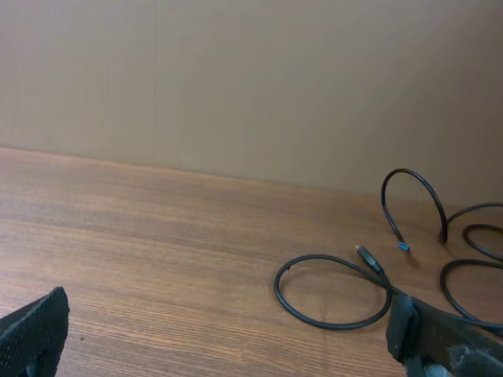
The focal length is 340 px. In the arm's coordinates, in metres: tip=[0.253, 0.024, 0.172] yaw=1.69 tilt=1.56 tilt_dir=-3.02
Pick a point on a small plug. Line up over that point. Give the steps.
Small plug: pixel (364, 252)
Spot straight below the gripper: below the image
Error right in the image ≈ 0.179 m
Error up in the image ≈ 0.284 m
Image right, in the arm's axes = (cos(yaw), sin(yaw)) = (cos(1.69), sin(1.69)) = (-0.119, 0.993)
Image up, in the arm's axes = (-sin(yaw), cos(yaw)) = (-0.993, -0.119)
Move = error right * image right + error up * image up = 0.179 * (-0.119, 0.993) + 0.284 * (-0.993, -0.119) = (-0.303, 0.144) m
Target = tip + move = (0.253, 0.024) + (-0.303, 0.144) = (-0.050, 0.168) m
Length of the move = sqrt((-0.303)^2 + 0.144^2) = 0.335 m
Lined up to begin with (within 0.02 m)? 0.335 >= 0.02, so no
